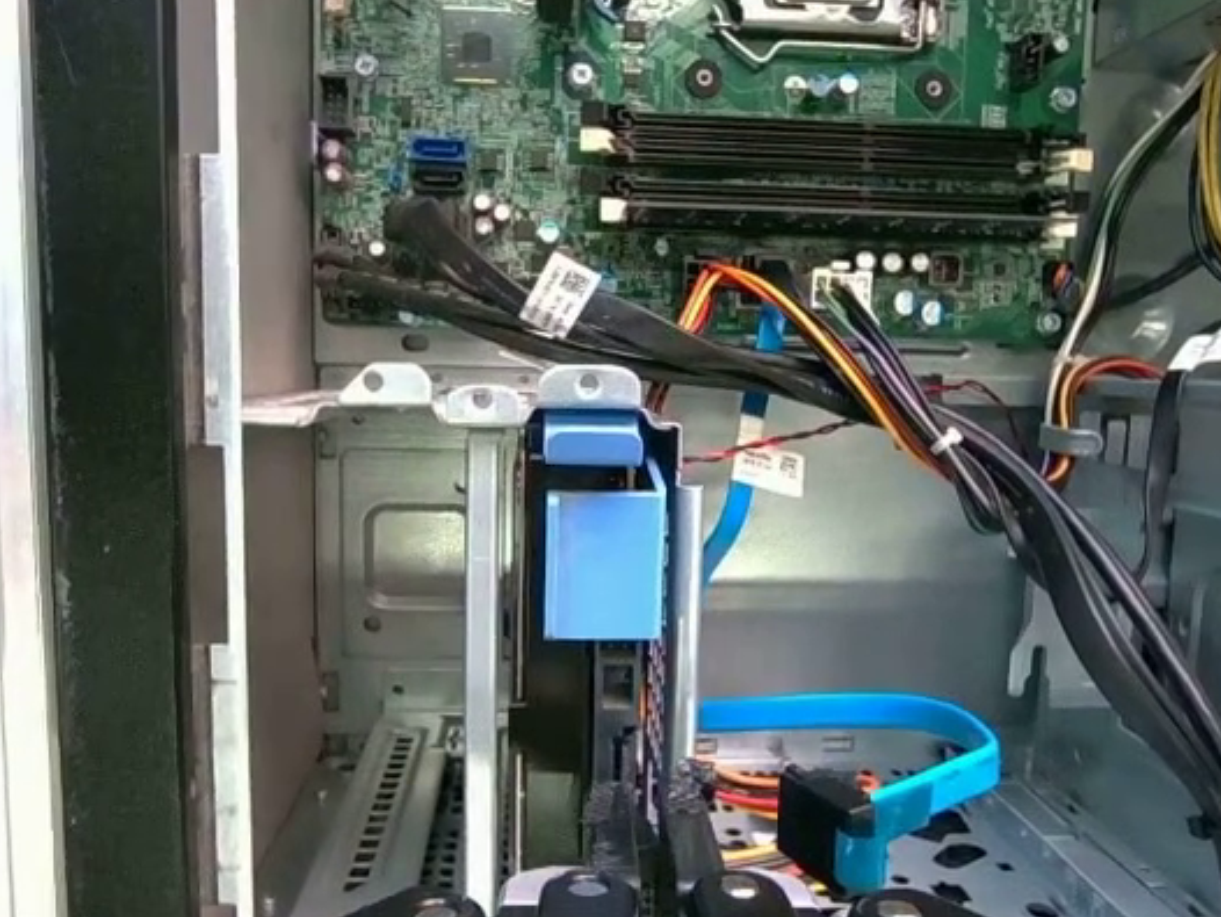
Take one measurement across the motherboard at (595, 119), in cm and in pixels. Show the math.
Physical span ~ 24.0 cm
Opposite edges: (316, 119), (1075, 119)
Span in the image = 1075 - 316 = 759 px
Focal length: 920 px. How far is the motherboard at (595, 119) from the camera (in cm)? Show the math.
Depth = focal length * physical span / span in the image = 920 * 24.0 / 759 = 29.1 cm
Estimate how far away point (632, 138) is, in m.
0.277
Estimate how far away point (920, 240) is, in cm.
29.5
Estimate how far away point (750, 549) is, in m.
0.325
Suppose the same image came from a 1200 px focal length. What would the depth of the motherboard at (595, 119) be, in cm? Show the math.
Depth = focal length * physical span / span in the image = 1200 * 24.0 / 759 = 37.9 cm
